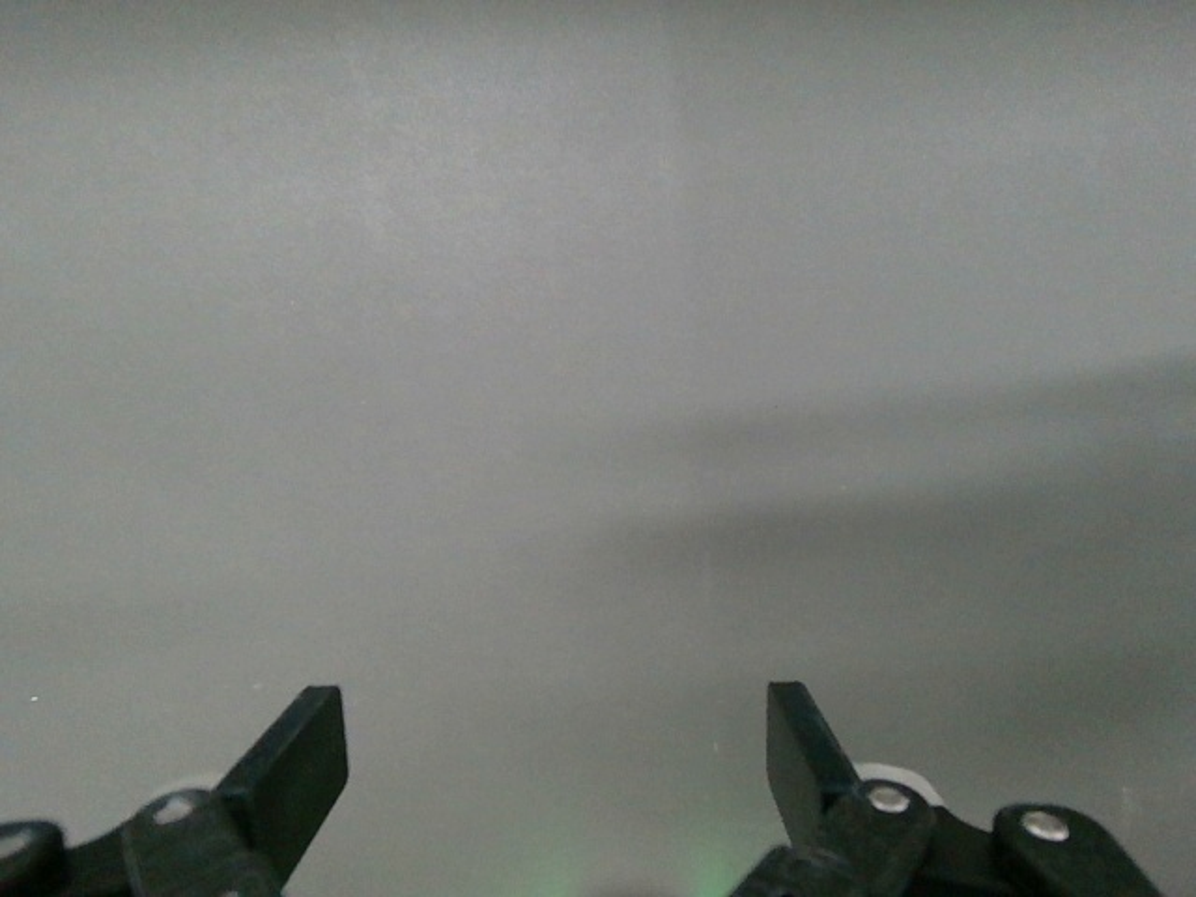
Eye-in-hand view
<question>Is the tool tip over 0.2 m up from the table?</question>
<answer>yes</answer>
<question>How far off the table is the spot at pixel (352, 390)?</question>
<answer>roughly 0.000 m</answer>
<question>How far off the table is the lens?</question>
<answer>roughly 0.537 m</answer>
